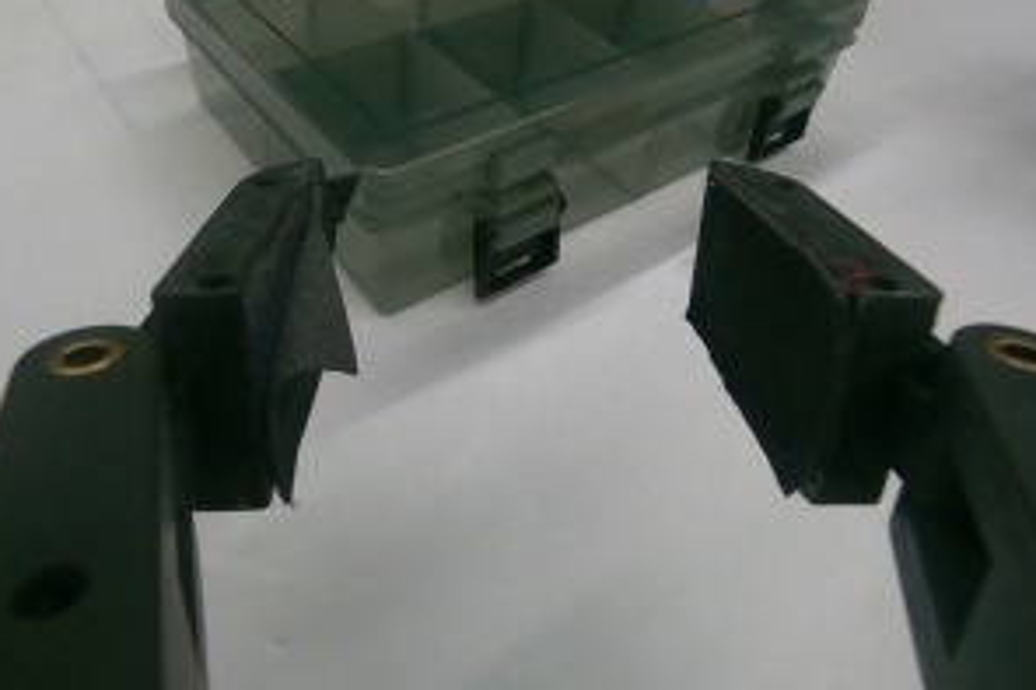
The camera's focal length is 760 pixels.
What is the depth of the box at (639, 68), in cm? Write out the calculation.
Physical size ≈ 20.5 cm
Edge pixels: (244, 145), (856, 26)
Apparent size = √((856 − 244)² + (145 − 26)²) = 623 px
Depth = focal length × physical size ÷ apparent size = 760 × 20.5 ÷ 623 = 25.0 cm
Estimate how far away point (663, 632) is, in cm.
14.9
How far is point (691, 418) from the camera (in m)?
0.186
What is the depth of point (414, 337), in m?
0.198
